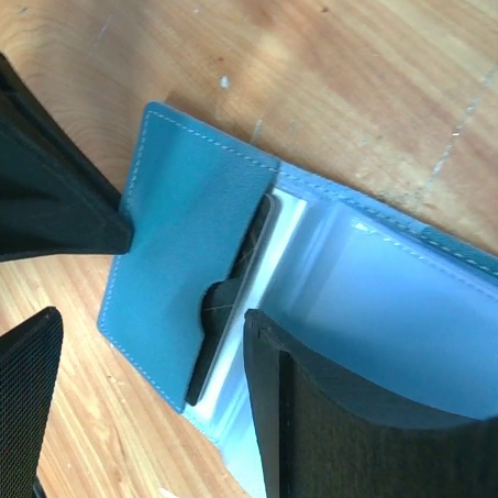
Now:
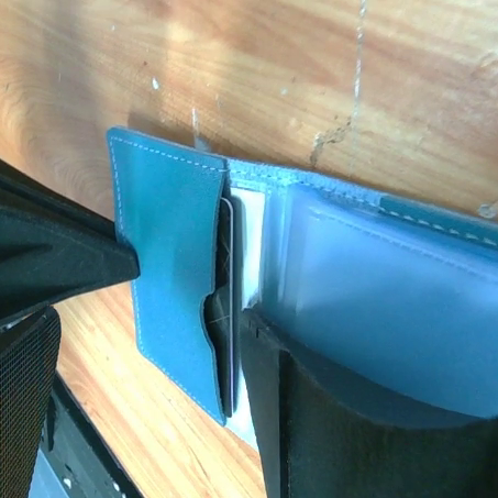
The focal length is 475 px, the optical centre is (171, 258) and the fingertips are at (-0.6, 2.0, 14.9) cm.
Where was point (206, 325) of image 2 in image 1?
[201, 311]
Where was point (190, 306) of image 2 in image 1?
[188, 290]
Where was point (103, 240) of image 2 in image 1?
[110, 209]
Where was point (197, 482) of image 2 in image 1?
[109, 459]
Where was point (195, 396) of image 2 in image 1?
[155, 380]
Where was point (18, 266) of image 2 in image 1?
[17, 209]
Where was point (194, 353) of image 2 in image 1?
[172, 338]
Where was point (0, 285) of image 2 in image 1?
out of view
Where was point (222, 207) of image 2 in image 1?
[263, 202]
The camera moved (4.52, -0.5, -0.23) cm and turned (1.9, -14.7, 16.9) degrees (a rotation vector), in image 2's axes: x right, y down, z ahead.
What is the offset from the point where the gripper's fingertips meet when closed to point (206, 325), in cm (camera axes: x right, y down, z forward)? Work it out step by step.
Same point in image 1: (201, 311)
Lens distortion: small
Without the rotation = (201, 311) rotated by (-1.9, 14.7, -16.9) degrees = (345, 300)
Parallax in x = 345 - 206 = 139 px
Pixels from centre = 345 - 171 = 174 px
Depth = (focal length * move right - pixels from centre * move ahead) / parallax = (475 * 4.52 - 174 * (-0.23)) / 139 = (2147 - (-40.02)) / 139 = 2187.02 / 139 = 15.7 cm
Right of the camera = (x - centre x) * depth / focal length = (206 - 171) * 15.7 / 475 = 1.2 cm
Down from the camera = (y - centre y) * depth / focal length = (325 - 258) * 15.7 / 475 = 2.2 cm
Offset = (right, down, depth) - fingertips = (1.2, 2.2, 15.7) - (-0.6, 2.0, 14.9) = (1.8, 0.2, 0.8) cm
Would the fingertips close on that exact spot? yes
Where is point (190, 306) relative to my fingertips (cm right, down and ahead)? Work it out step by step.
Same point in image 1: (188, 290)
Lens distortion: small
Without the rotation = (188, 290) rotated by (-1.9, 14.7, -16.9) degrees = (324, 282)
Parallax in x = 324 - 190 = 134 px
Pixels from centre = 324 - 171 = 153 px
Depth = (focal length * move right - pixels from centre * move ahead) / parallax = (475 * 4.52 - 153 * (-0.23)) / 134 = (2147 - (-35.19)) / 134 = 2182.19 / 134 = 16.3 cm
Right of the camera = (x - centre x) * depth / focal length = (190 - 171) * 16.3 / 475 = 0.7 cm
Down from the camera = (y - centre y) * depth / focal length = (306 - 258) * 16.3 / 475 = 1.6 cm
Offset = (right, down, depth) - fingertips = (0.7, 1.6, 16.3) - (-0.6, 2.0, 14.9) = (1.3, -0.4, 1.4) cm
Would the fingertips close on that exact spot? maybe
